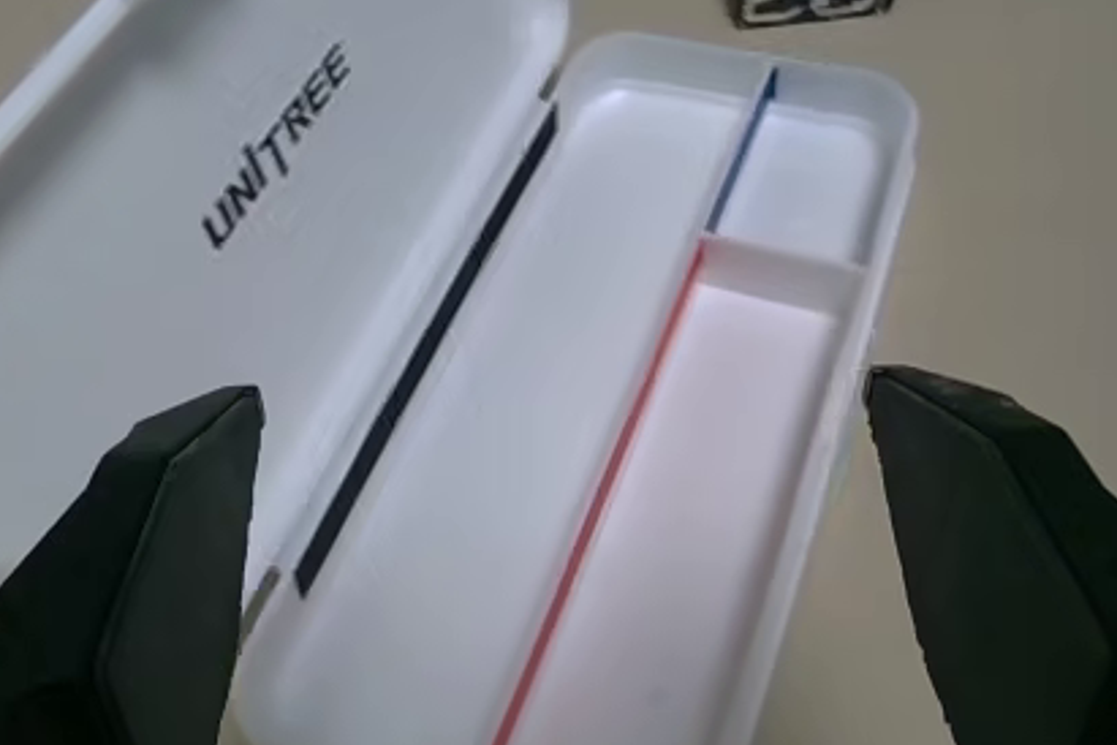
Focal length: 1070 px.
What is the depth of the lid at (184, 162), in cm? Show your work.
Actual span ~ 8.9 cm
Edge pixels: (57, 46), (400, 359)
Span in pixels = sqrt((400 - 57)**2 + (359 - 46)**2) = 464 px
Distance from the camera = focal length * actual span / span in pixels = 1070 * 8.9 / 464 = 20.5 cm
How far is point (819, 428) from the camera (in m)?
0.215
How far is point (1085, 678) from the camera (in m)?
0.077
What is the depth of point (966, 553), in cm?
9.7
